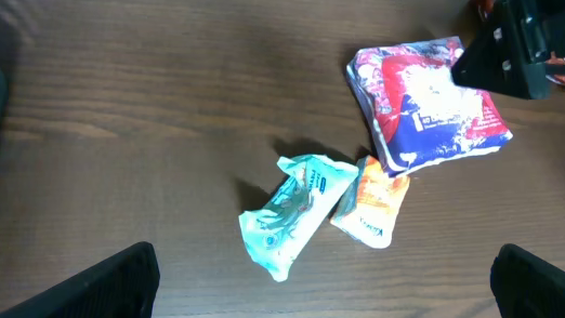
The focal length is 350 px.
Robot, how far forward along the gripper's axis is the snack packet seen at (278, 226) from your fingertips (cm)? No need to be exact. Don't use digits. Sixteen centimetres.
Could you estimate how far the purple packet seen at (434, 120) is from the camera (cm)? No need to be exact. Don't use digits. Thirty-two centimetres.
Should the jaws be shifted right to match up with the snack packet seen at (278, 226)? No.
